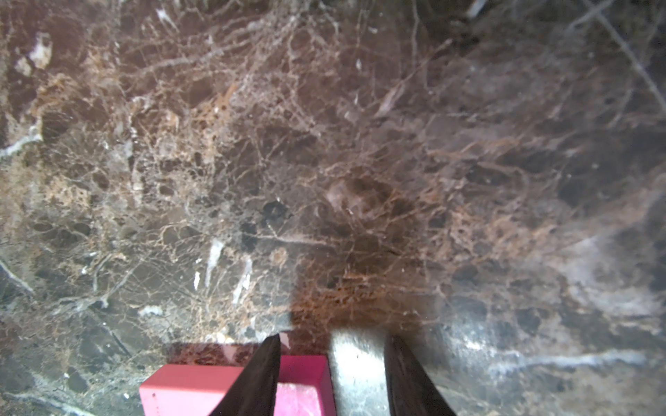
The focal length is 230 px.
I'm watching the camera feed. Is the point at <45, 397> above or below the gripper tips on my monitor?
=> Below.
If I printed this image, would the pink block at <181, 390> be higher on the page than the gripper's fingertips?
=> No.
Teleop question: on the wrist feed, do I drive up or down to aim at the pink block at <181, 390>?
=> Down.
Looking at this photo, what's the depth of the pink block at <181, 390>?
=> 106 millimetres.
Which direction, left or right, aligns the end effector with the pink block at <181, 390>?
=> Left.
